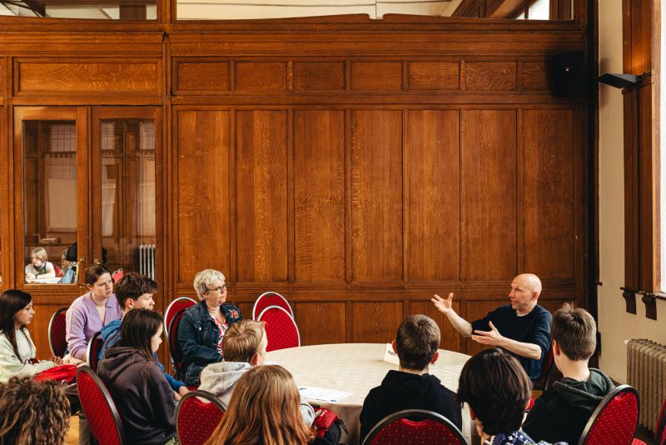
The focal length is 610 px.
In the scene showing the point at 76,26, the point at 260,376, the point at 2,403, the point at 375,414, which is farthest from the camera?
the point at 76,26

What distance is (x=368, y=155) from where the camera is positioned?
5.78m

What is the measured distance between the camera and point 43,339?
5711 mm

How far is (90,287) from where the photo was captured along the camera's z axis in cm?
411

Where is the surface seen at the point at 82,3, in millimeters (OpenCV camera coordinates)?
(-2322, -2028, 5699)

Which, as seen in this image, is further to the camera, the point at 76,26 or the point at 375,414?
the point at 76,26

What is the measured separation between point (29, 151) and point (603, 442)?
17.7 ft

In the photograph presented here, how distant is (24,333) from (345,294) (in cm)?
288

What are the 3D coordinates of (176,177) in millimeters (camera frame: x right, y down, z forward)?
(-1452, -422, 5711)

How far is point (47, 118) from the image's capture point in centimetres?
572

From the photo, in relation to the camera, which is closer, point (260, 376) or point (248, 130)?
point (260, 376)

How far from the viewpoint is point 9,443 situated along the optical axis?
1441 millimetres

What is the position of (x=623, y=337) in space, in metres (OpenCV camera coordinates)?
(2.50, 0.99, 5.29)

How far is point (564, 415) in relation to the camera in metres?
2.34

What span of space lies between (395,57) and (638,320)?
10.2ft

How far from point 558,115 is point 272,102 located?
2697mm

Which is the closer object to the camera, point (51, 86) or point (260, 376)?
point (260, 376)

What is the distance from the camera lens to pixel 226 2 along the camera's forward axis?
572 cm

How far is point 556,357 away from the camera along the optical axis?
99.1 inches

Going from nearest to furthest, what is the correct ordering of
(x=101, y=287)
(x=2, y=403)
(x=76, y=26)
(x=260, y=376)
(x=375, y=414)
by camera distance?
(x=2, y=403)
(x=260, y=376)
(x=375, y=414)
(x=101, y=287)
(x=76, y=26)

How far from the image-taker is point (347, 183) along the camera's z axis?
5754mm

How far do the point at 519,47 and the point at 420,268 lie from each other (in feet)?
7.46

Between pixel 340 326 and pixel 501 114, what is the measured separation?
250cm
